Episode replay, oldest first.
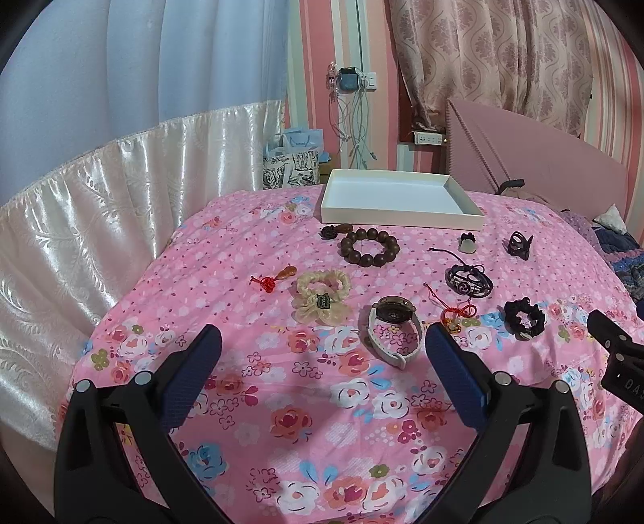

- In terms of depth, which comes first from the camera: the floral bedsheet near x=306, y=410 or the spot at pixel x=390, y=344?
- the floral bedsheet near x=306, y=410
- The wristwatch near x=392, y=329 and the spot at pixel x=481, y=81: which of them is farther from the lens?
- the spot at pixel x=481, y=81
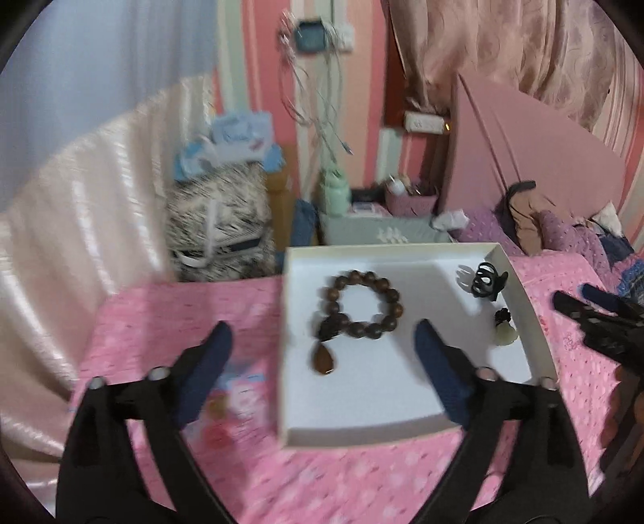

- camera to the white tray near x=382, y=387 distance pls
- 9.1 in
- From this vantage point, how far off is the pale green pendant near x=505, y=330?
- 9.8 in
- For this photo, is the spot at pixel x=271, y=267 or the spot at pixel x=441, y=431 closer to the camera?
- the spot at pixel x=441, y=431
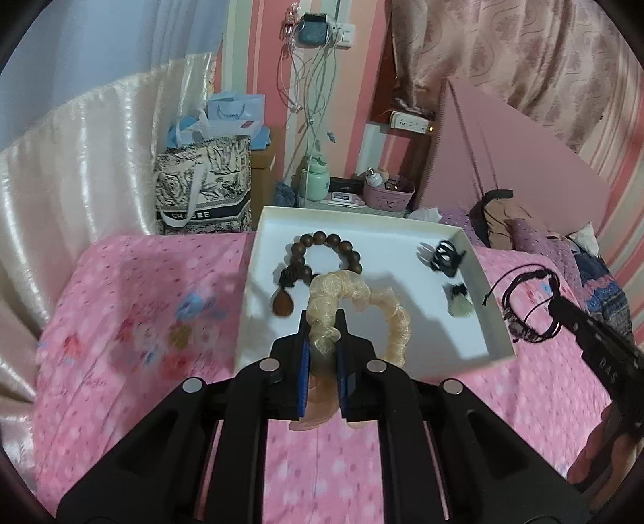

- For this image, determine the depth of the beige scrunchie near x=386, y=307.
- 5.1 in
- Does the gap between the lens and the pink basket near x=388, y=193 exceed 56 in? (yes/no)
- no
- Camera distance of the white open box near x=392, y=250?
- 14.4 in
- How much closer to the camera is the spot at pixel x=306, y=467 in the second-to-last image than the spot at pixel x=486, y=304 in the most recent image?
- 5.0 in
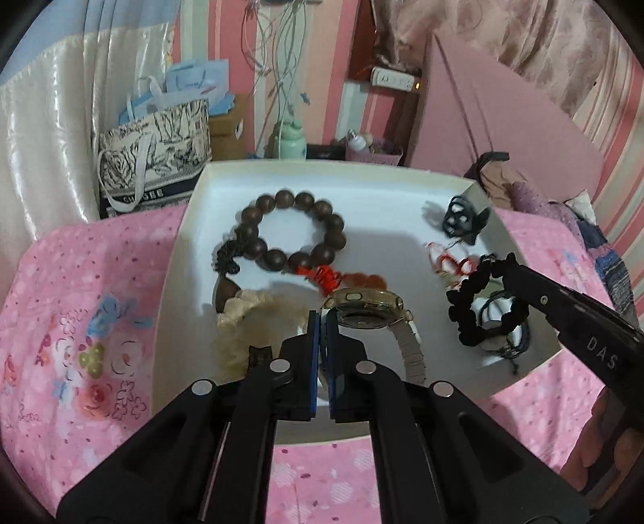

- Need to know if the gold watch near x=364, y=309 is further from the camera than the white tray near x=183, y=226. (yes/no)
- no
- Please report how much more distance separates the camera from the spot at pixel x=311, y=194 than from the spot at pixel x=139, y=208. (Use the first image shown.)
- 7.7 in
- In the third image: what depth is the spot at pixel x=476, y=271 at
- 13.1 in
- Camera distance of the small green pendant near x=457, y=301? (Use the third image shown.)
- 12.0 in
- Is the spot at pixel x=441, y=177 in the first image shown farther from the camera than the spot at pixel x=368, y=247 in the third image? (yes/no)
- yes
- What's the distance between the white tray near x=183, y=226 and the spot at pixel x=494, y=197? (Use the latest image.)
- 37.4 in
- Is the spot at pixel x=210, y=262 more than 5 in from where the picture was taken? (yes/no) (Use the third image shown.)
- yes
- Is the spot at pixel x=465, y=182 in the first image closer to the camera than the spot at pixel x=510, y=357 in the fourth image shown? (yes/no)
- no
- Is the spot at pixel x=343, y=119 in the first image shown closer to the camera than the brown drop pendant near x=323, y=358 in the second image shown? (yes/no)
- no
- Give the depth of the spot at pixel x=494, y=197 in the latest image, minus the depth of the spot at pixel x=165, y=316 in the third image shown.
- 19.7 in
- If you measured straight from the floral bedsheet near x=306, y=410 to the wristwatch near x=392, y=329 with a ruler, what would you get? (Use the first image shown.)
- 5.3 in
